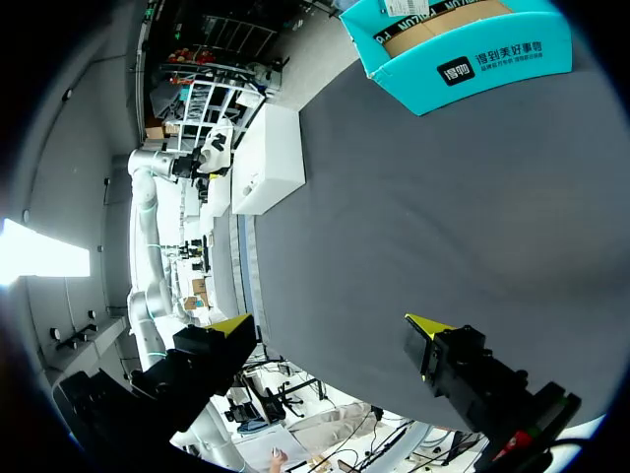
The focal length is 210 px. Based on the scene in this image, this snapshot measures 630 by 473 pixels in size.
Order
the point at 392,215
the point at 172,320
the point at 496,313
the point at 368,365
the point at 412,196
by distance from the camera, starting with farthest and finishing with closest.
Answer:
the point at 172,320 > the point at 368,365 > the point at 392,215 > the point at 412,196 > the point at 496,313

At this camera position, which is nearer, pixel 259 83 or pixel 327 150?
pixel 327 150

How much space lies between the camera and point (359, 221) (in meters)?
0.469

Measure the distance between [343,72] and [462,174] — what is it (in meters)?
0.488

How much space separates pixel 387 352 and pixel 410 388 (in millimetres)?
111

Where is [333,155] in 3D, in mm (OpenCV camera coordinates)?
(9, -238, 530)

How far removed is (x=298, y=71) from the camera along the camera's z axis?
2.112m

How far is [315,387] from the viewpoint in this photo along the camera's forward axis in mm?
2020

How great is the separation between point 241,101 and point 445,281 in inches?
148.05

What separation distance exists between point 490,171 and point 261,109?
69.7 cm

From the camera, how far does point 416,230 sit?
1.183 feet

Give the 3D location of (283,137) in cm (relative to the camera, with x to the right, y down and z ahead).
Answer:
(-15.1, -33.8, 59.4)

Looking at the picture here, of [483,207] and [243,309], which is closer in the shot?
[483,207]

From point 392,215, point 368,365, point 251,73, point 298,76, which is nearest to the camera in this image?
point 392,215

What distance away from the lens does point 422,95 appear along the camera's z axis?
0.265m

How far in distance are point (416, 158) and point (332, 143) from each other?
0.268 m

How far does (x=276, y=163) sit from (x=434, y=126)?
1.433 feet

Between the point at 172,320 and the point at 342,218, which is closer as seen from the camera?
the point at 342,218

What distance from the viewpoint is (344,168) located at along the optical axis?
19.71 inches

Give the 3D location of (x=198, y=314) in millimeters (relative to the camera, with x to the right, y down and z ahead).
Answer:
(-2864, 1572, 3643)

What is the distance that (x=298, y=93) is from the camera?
6.922 ft

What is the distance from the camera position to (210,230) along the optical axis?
2308 millimetres

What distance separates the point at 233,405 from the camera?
11.531 feet
